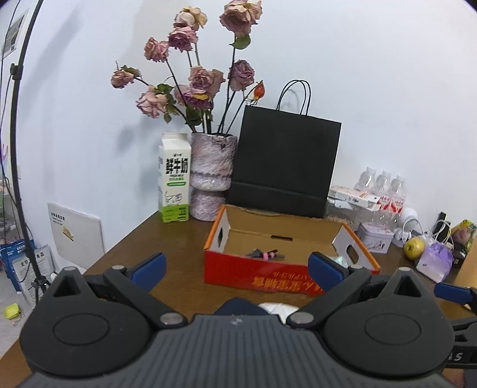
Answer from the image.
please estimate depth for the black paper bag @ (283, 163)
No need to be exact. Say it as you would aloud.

five hundred fifty-four millimetres

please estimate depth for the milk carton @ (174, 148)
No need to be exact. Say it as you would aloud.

five hundred thirty-five millimetres

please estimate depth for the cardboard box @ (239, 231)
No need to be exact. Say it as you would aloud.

five hundred eighty-seven millimetres

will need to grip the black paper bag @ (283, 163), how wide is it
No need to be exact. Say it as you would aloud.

two hundred fifty-four millimetres

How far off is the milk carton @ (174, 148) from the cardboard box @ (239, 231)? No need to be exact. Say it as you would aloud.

two hundred seventy-one millimetres

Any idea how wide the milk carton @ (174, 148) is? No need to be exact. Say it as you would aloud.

eighty millimetres

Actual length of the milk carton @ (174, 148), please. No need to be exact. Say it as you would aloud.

two hundred thirty-six millimetres

